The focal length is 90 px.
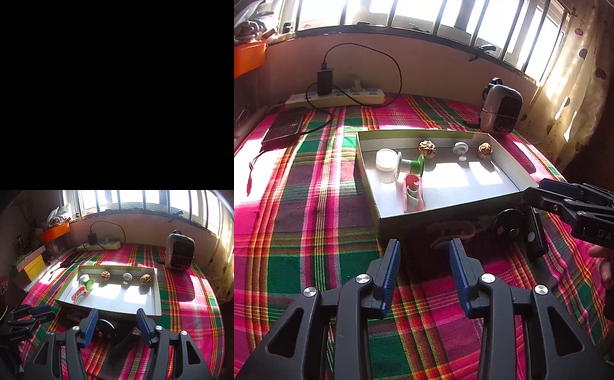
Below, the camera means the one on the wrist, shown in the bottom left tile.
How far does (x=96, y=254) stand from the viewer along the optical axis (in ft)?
1.35

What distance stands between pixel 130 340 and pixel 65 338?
10.0cm

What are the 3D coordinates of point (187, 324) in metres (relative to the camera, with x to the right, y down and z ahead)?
(0.160, 0.082, 0.144)

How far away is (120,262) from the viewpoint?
0.33 metres

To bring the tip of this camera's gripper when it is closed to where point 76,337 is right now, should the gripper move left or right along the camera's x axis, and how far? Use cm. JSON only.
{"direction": "left", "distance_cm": 3.6}

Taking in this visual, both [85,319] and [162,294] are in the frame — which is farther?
[162,294]

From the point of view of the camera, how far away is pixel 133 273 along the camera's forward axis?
26.1 centimetres

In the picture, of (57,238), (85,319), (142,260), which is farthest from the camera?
(57,238)

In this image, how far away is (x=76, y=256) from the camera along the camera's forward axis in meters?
0.40

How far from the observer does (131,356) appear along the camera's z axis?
0.12 metres

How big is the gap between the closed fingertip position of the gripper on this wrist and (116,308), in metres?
0.07

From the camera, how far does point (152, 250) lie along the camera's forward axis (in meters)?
0.41

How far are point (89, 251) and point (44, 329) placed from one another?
437 mm

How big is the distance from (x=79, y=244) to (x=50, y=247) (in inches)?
8.85

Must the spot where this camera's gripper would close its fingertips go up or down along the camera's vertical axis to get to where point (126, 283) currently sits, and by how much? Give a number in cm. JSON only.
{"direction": "up", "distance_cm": 4.8}

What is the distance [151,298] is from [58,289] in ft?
0.94

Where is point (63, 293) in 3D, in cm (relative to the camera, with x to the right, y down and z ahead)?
(-14.6, 1.4, 21.5)

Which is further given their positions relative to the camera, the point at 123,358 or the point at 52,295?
the point at 52,295

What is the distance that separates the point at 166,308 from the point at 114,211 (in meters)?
0.54

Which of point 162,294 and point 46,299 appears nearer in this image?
point 162,294

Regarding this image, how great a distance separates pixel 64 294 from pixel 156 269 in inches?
11.97

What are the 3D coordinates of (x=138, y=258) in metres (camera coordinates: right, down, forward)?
(0.092, -0.124, 0.353)

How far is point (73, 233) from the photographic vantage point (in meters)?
0.53

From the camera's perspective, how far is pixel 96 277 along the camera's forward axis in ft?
0.92

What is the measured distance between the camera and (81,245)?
1.614ft

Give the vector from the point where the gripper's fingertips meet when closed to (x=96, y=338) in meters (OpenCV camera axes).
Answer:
(-0.041, 0.061, 0.024)

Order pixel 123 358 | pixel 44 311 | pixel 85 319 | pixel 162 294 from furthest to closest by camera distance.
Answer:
pixel 162 294, pixel 44 311, pixel 123 358, pixel 85 319
